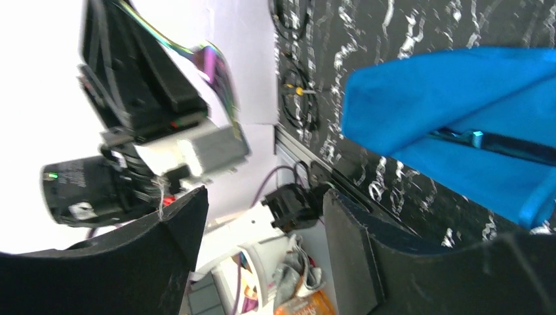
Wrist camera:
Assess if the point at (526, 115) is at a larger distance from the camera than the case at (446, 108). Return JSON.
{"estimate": false}
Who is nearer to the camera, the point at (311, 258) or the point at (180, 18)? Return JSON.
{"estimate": "point at (180, 18)"}
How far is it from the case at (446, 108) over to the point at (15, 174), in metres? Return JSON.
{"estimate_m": 0.763}
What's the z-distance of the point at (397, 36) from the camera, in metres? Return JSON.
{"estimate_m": 0.359}
